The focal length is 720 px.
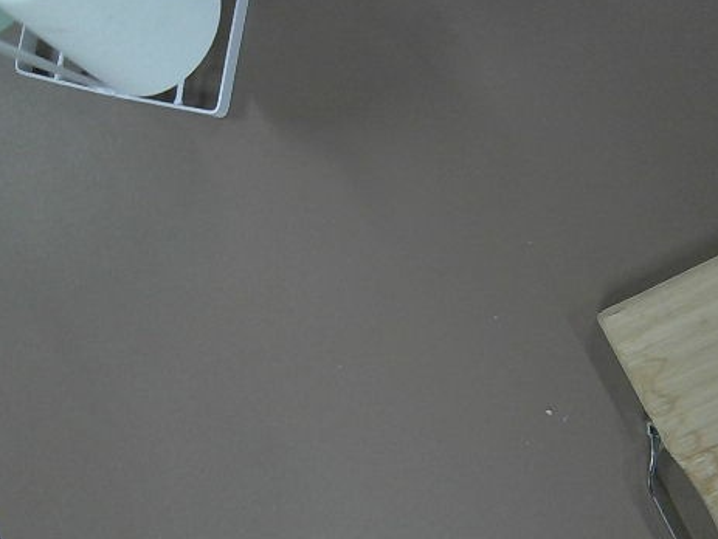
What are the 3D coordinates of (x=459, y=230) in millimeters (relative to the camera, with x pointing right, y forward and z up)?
(56, 403, 22)

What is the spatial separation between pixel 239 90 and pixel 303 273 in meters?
0.114

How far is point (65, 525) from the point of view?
1.494ft

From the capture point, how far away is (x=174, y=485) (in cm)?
44.0

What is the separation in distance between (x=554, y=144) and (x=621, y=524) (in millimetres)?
210

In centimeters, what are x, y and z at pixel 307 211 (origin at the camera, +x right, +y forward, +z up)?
(-3.0, 41.9, 3.4)

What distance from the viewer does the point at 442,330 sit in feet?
1.333

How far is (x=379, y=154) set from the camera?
1.346 ft

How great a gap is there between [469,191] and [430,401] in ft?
0.397

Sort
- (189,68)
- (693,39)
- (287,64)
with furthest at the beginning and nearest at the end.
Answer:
(287,64)
(693,39)
(189,68)

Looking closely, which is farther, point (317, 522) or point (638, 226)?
point (317, 522)

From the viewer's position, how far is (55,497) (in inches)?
17.96

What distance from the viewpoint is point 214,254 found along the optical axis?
0.431 metres

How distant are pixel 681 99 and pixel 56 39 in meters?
0.305

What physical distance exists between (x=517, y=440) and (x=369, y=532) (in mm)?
102

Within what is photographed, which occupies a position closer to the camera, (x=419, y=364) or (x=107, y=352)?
(x=419, y=364)

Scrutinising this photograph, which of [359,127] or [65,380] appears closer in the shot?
[359,127]

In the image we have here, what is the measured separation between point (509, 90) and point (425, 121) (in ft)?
0.158

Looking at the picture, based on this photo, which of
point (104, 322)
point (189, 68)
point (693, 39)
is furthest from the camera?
point (104, 322)

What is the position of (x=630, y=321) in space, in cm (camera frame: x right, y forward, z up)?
(14.1, 37.3, -2.7)

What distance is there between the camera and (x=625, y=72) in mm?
383

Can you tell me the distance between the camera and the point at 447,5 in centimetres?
40.0

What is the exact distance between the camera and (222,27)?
1.379 ft
